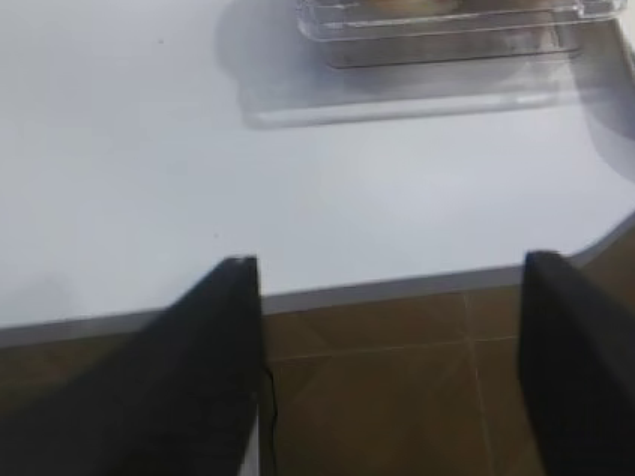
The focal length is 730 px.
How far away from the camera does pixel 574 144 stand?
0.305 metres

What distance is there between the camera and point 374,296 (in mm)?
290

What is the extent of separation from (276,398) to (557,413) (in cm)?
103.6

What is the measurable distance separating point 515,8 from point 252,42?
0.426ft

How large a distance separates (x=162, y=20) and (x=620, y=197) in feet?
0.765

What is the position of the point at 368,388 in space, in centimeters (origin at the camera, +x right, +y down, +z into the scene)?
(7.6, 21.8, 110.0)

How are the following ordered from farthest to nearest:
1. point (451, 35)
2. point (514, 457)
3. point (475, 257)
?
point (514, 457), point (451, 35), point (475, 257)

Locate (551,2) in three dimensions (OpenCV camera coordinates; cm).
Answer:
(9.5, -9.5, 28.5)

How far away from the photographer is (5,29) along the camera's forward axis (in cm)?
37.5

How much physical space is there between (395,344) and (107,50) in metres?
0.832

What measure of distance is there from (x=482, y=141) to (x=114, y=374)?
0.250 metres

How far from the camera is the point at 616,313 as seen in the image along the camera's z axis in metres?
0.094

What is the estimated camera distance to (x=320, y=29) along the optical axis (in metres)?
0.295

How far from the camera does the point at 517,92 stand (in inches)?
12.64

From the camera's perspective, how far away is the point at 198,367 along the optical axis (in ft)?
0.302

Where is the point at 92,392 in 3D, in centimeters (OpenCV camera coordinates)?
(-2.3, 1.6, 8.1)

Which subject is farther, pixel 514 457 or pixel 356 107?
pixel 514 457

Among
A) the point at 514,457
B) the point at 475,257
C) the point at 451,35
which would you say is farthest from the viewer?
the point at 514,457

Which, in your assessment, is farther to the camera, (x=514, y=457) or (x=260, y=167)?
(x=514, y=457)

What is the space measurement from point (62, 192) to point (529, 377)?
0.835ft

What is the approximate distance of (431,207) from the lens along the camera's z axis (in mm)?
298

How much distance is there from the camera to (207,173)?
1.048 feet

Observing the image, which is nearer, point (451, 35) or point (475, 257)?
point (475, 257)
